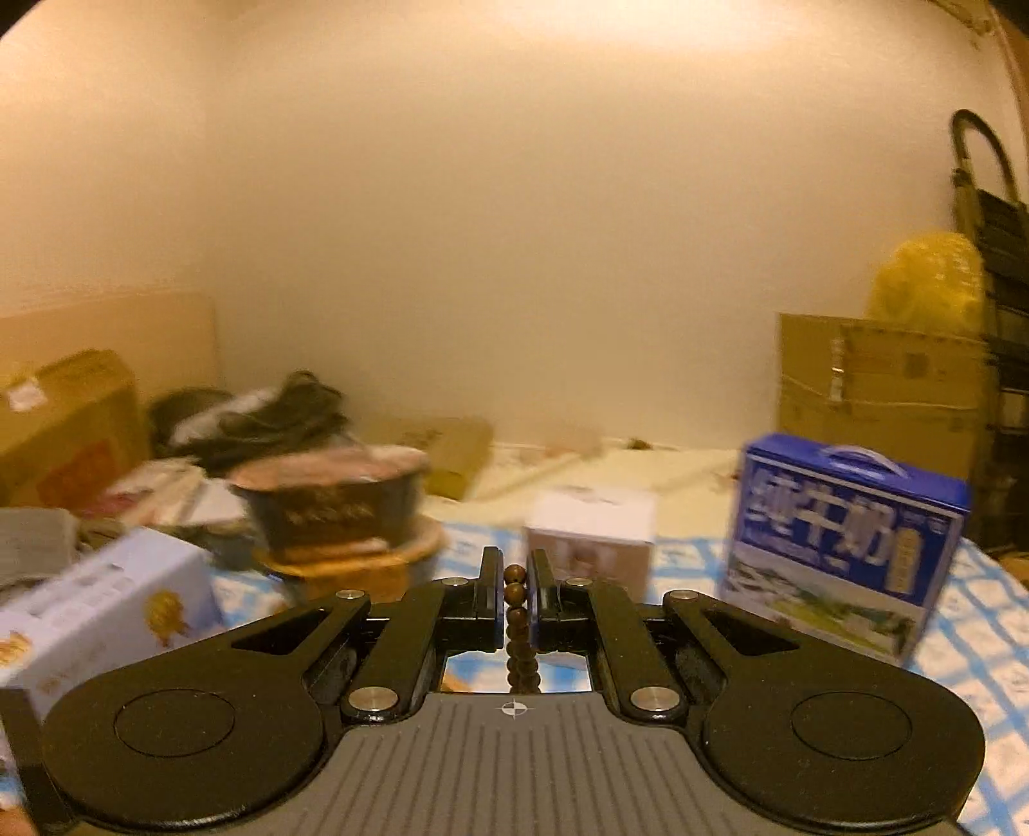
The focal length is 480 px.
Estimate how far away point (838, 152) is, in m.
0.925
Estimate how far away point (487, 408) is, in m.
1.303
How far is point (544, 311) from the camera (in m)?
1.204
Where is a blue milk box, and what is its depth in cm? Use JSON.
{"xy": [844, 538], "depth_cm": 33.7}
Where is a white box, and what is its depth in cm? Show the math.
Pixel: (595, 532)
Opposite edges: (525, 527), (652, 548)
Size in pixels = √((652 - 525)² + (548 - 527)²) = 129 px
Real size ≈ 13.0 cm
Depth = focal length · real size / size in pixels = 480 · 13.0 / 129 = 48.4 cm
